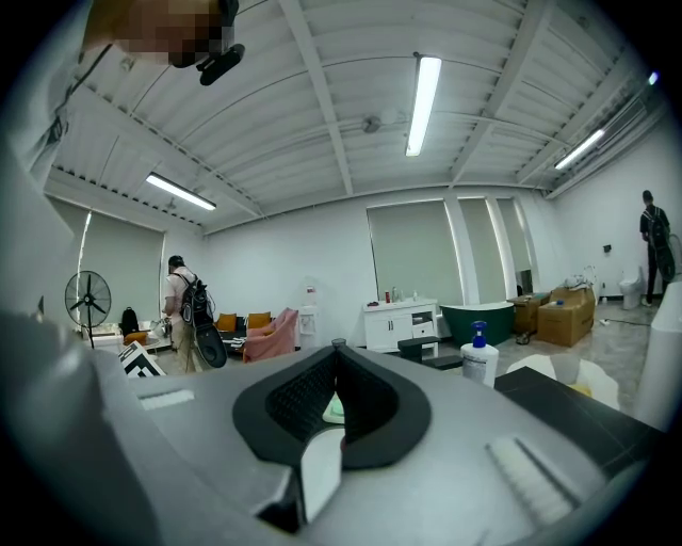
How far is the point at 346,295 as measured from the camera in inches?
102.87

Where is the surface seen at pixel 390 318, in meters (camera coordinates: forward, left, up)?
(1.992, -0.703, -0.641)

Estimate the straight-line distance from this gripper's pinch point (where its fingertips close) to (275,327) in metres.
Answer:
2.336

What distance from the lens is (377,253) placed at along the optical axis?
2.658 metres

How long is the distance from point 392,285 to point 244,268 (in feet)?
9.464

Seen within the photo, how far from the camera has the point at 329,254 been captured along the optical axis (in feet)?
9.049

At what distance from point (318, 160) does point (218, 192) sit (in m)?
1.597

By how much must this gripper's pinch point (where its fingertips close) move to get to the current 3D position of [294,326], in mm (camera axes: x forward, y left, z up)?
(1843, 525, -681)

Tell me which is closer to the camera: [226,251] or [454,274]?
[454,274]

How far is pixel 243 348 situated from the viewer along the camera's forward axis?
2.122 meters

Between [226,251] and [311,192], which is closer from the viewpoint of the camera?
[311,192]

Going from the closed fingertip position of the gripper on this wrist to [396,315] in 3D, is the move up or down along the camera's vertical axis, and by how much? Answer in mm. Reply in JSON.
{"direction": "down", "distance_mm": 545}

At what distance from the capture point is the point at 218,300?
3142 mm

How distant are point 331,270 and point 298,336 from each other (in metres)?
1.209

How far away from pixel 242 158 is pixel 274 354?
8.009 ft

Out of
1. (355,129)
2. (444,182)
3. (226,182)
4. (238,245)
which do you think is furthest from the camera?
(238,245)

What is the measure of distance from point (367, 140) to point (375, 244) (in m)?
1.583

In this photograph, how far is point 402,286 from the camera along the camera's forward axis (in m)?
2.524

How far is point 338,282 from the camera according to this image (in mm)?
2670

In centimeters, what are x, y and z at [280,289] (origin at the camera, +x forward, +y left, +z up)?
(285.7, 102.2, -37.5)

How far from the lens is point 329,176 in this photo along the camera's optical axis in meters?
2.353

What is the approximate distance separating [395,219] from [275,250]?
2295mm

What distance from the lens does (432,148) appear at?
178.3 centimetres

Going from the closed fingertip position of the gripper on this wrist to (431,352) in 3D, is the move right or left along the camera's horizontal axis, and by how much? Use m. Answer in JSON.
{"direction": "right", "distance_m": 1.321}

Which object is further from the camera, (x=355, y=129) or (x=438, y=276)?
(x=438, y=276)

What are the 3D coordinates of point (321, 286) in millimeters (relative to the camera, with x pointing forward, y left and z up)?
(2715, 259, -293)

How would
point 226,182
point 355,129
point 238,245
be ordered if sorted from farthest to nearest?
point 238,245, point 226,182, point 355,129
